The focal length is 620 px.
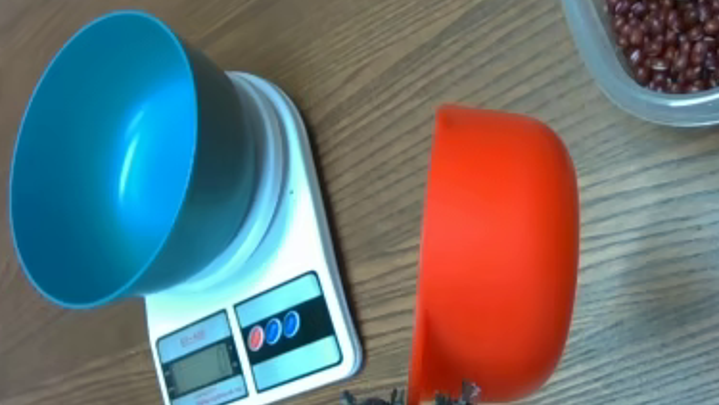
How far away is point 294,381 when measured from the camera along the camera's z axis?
36.5cm

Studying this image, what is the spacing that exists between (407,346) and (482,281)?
0.25 m

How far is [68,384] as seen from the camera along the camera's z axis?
511 mm

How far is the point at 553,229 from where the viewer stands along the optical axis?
0.350 ft

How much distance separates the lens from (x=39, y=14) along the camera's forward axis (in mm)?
635

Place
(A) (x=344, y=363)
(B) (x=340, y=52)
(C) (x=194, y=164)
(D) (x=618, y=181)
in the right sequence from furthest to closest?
(B) (x=340, y=52), (A) (x=344, y=363), (C) (x=194, y=164), (D) (x=618, y=181)

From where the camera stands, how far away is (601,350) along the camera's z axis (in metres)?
0.28

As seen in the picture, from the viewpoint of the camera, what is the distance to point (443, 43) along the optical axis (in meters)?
0.36

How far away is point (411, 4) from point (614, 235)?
0.19 meters

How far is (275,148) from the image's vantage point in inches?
14.71

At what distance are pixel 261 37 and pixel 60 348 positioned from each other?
29.8cm

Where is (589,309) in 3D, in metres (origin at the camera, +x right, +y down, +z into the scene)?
(0.111, 0.052, 0.289)

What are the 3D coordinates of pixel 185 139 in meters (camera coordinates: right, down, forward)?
(-0.111, -0.041, 0.415)

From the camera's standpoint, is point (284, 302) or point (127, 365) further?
point (127, 365)

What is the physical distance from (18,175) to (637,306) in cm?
36.6

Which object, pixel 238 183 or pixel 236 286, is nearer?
pixel 238 183

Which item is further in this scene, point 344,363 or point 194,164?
point 344,363

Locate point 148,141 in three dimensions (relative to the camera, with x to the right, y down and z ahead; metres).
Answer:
(-0.138, -0.041, 0.430)

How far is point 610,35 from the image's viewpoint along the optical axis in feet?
0.85

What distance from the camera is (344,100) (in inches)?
15.68

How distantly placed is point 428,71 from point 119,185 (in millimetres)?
222

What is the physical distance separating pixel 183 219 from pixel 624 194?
21.5 cm

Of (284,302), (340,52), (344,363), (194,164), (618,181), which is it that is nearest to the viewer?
(618,181)
